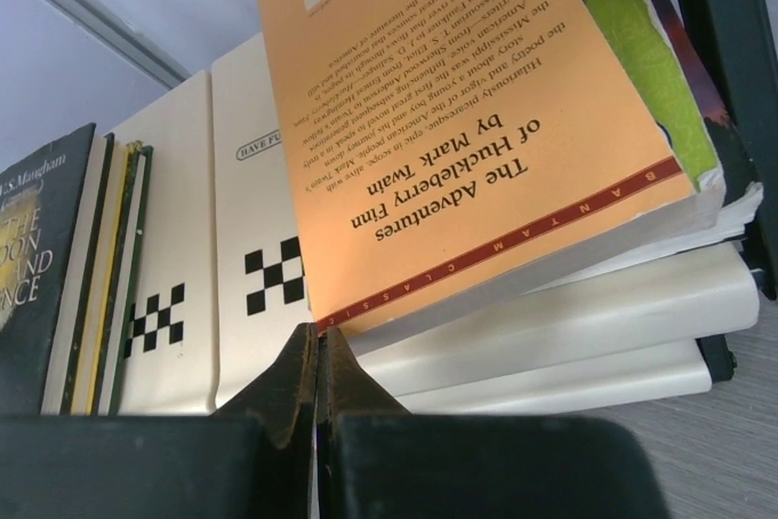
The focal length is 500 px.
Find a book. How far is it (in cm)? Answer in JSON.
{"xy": [441, 127], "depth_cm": 14.4}
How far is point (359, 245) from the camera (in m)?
0.150
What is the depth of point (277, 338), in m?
0.250
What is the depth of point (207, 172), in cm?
31.9
